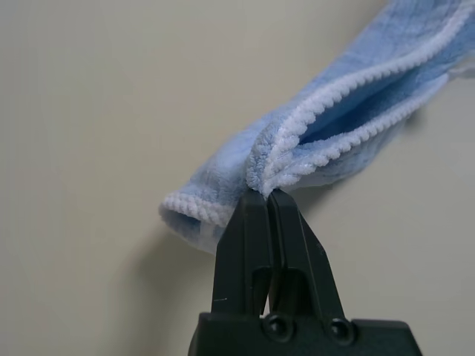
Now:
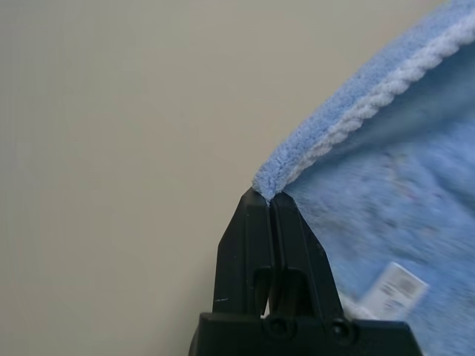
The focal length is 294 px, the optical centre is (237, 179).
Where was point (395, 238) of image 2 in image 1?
hidden
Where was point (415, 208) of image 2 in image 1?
hidden
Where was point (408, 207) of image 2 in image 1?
hidden
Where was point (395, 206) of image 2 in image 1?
hidden
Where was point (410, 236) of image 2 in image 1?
hidden
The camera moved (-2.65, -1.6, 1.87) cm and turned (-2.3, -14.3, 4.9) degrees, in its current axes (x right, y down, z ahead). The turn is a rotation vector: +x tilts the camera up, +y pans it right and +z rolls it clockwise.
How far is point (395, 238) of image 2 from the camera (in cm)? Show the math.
Same point in image 1: hidden, so can't triangulate
Depth ≈ 15.2 cm
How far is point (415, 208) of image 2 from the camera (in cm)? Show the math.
Same point in image 1: hidden, so can't triangulate
Depth ≈ 15.1 cm
